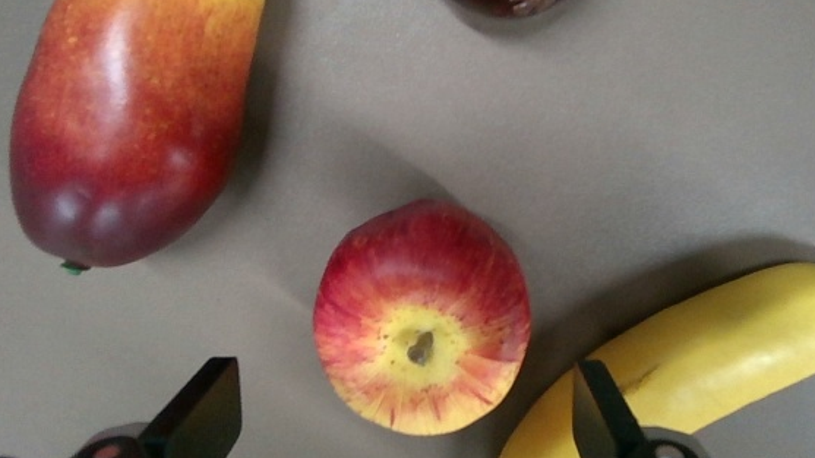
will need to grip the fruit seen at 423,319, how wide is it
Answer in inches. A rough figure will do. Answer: 3 in
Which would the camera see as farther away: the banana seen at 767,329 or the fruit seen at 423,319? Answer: the banana
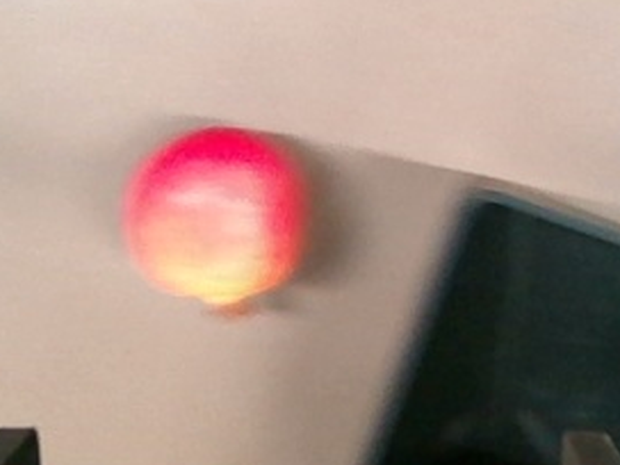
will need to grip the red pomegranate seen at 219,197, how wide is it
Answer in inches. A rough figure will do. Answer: 3 in
